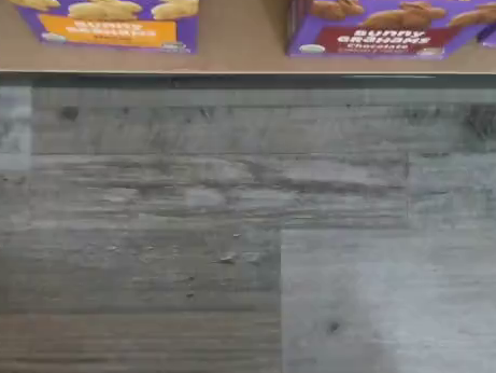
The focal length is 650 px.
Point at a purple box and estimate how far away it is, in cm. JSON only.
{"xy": [122, 7], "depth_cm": 46.7}
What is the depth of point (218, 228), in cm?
64.2
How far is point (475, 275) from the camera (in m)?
0.640
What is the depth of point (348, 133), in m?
0.645
